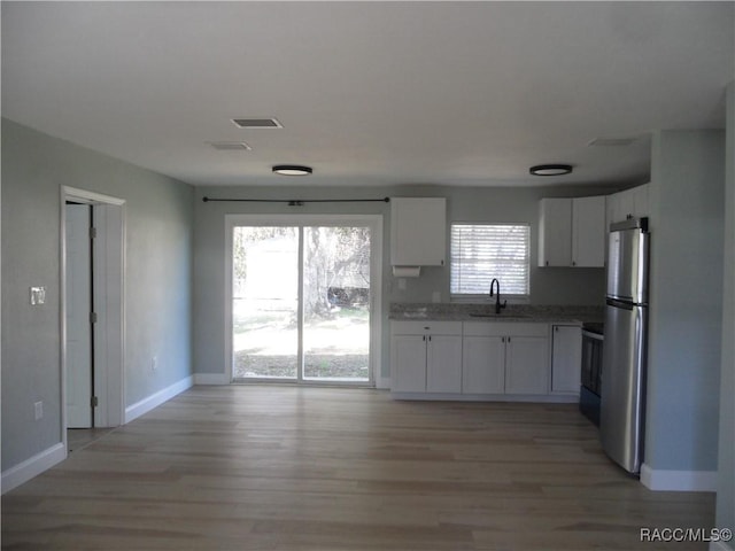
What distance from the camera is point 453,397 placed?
5426 mm

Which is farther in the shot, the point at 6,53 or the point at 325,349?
the point at 325,349

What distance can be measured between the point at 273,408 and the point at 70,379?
186cm

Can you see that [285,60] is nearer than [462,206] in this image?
Yes

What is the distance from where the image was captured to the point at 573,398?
17.6 ft

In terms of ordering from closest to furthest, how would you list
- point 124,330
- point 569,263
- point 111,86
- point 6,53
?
point 6,53 < point 111,86 < point 124,330 < point 569,263

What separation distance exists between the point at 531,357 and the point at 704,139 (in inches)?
109

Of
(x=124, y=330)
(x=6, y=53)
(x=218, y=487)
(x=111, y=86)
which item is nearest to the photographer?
(x=6, y=53)

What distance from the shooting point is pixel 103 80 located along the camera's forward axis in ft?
8.13

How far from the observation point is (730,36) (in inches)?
77.3

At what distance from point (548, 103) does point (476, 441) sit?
2.75 m

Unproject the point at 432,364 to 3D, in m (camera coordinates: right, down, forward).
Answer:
(0.71, 0.97, 5.39)

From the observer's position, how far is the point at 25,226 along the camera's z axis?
3305mm

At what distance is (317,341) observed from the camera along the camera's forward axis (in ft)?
19.8

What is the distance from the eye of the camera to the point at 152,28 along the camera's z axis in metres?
1.92

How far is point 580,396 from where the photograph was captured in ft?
16.7

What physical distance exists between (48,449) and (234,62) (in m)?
3.08

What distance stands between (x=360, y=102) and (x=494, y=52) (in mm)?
885

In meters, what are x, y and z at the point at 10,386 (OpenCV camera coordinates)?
(-2.29, 0.71, 3.19)

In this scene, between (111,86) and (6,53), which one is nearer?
(6,53)

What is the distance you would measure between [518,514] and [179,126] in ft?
10.7

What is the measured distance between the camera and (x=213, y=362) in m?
6.05

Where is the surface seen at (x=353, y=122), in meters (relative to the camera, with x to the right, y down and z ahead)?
(-0.09, -0.97, 3.15)
